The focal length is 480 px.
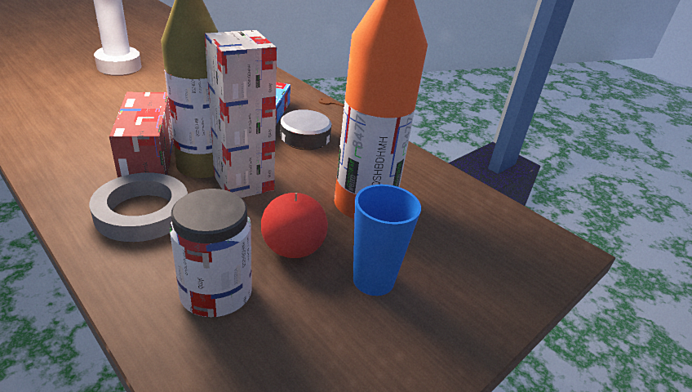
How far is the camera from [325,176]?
0.730 m

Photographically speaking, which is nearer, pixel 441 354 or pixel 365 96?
pixel 441 354

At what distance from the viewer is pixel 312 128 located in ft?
2.549

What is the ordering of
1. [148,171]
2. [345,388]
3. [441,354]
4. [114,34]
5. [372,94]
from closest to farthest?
[345,388] → [441,354] → [372,94] → [148,171] → [114,34]

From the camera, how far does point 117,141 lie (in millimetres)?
619

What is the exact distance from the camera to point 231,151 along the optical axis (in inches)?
24.20

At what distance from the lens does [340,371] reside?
0.458 m

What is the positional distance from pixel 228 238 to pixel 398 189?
0.618 feet

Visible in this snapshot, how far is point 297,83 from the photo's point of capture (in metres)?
1.007

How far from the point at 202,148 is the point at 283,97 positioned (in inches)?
9.64

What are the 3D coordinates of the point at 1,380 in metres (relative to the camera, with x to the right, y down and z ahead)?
(-0.980, 0.523, 1.366)

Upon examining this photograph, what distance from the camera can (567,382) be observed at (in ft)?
5.088

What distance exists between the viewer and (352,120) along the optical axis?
58.1 centimetres

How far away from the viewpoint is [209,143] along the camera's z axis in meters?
0.667

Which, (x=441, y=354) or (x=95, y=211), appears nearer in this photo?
(x=441, y=354)

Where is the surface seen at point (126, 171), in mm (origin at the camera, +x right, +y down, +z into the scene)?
(-296, -32, 647)

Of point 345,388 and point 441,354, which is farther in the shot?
point 441,354

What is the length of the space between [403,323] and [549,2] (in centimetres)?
156.9

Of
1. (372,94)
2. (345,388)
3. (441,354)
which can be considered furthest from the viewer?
(372,94)

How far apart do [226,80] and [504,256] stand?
409 millimetres

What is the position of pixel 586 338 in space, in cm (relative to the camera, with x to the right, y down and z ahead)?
(85.5, 50.7, 170.9)

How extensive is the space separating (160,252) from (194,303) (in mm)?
115

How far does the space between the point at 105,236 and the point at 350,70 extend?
0.352 m
